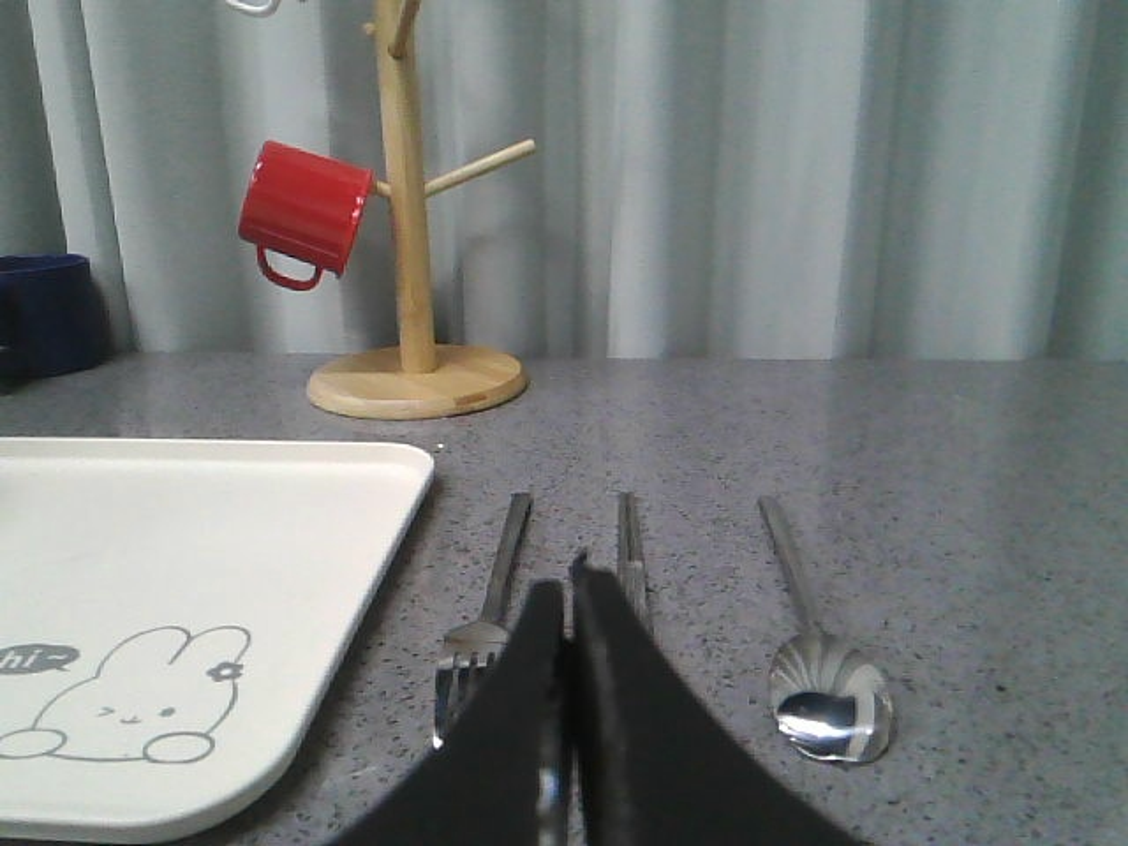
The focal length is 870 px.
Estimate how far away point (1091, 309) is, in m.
0.659
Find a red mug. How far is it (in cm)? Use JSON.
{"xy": [304, 203], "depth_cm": 52.3}
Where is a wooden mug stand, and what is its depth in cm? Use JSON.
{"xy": [416, 379], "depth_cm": 58.9}
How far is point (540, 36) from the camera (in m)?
0.625
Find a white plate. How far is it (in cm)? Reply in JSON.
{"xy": [189, 582], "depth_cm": 35.5}
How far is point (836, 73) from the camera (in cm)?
60.6
